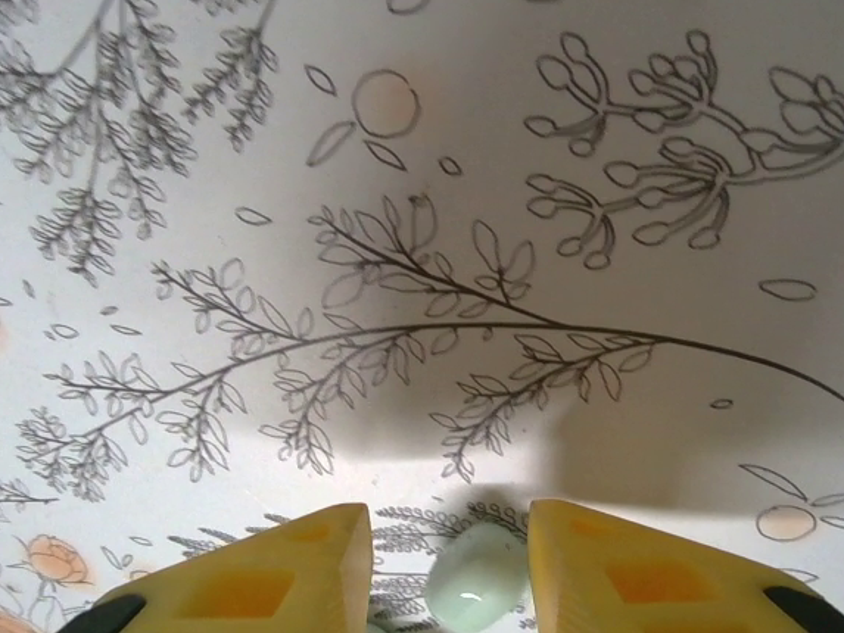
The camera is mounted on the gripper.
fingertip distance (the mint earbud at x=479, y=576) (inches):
0.6
